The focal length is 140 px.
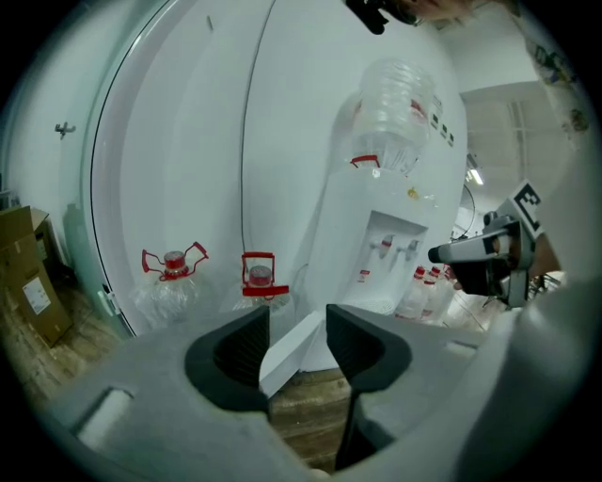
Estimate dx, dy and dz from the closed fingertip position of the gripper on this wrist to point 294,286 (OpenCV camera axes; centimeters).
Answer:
(-3.2, 17.1, 53.6)

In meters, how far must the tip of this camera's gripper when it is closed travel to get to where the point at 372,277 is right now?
0.38

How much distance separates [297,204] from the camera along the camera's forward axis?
529 mm

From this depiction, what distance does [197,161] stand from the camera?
39.2 cm

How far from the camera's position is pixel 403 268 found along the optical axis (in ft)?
1.36

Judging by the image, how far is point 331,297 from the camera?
1.306 feet

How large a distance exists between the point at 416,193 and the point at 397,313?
68.9cm

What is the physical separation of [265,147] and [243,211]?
0.790ft

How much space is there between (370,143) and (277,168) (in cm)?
31.0

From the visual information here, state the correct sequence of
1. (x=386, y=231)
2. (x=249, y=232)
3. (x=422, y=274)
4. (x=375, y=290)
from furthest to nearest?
(x=422, y=274), (x=249, y=232), (x=375, y=290), (x=386, y=231)

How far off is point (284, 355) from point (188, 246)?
50.5 cm

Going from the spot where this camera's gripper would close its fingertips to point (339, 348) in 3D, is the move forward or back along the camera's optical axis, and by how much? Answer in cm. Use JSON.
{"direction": "back", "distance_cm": 3.6}

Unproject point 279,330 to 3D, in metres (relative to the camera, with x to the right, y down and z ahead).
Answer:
(-0.057, 0.259, 0.357)

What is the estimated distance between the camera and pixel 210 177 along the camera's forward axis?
42.2cm

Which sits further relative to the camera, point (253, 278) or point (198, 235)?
point (198, 235)

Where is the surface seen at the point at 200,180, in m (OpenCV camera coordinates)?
(-0.345, -0.204, 0.416)

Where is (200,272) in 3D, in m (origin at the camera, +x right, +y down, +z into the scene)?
(-0.331, 0.113, 0.413)

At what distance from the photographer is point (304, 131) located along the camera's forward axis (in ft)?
1.46

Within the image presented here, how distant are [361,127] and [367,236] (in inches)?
13.19

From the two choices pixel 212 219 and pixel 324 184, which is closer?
pixel 212 219

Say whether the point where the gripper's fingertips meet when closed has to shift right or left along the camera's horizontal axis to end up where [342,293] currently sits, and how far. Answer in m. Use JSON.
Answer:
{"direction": "right", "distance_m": 0.118}

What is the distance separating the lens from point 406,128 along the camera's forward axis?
286 mm

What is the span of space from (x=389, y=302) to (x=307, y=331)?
316mm

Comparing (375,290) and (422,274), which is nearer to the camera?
(375,290)

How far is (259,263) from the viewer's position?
0.46 m

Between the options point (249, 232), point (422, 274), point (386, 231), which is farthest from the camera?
point (422, 274)

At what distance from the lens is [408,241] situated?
1.266 ft
